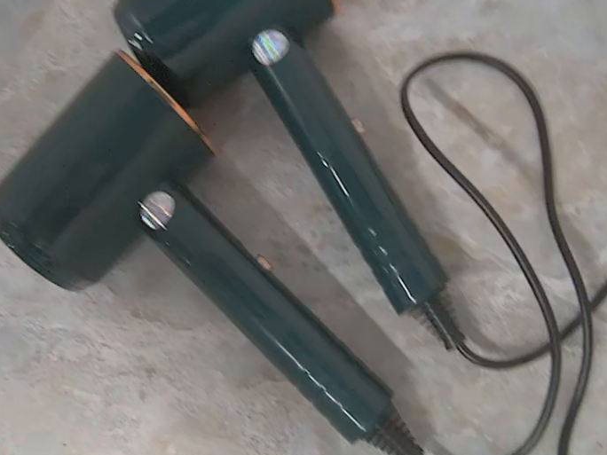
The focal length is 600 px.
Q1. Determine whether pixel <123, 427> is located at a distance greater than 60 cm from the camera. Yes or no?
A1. no

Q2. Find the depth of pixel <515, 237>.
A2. approximately 33.3 cm

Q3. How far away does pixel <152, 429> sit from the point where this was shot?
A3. approximately 34.3 cm

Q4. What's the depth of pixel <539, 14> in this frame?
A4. approximately 36.7 cm

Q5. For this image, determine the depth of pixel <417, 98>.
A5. approximately 36.7 cm

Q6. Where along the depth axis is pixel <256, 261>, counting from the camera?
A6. approximately 32.4 cm

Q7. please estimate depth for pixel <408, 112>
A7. approximately 36.2 cm

